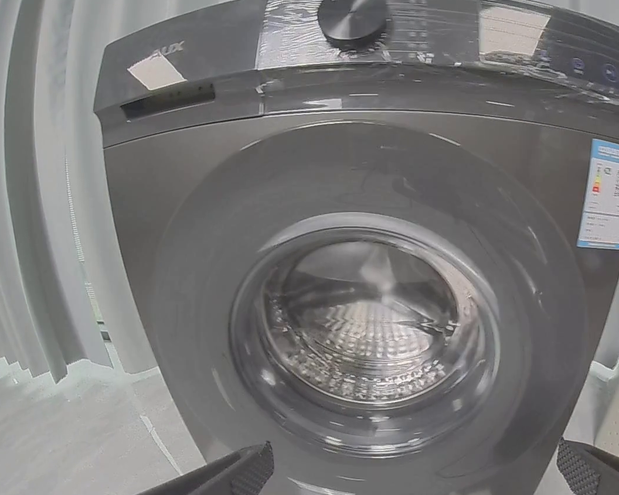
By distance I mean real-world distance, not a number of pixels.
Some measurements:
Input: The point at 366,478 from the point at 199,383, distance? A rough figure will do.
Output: About 0.25 m apart.
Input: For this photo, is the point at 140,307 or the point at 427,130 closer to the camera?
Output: The closer one is the point at 427,130.
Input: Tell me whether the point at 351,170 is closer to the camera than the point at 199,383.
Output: Yes.
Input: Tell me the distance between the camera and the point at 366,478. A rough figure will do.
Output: I'd say 0.34 m.
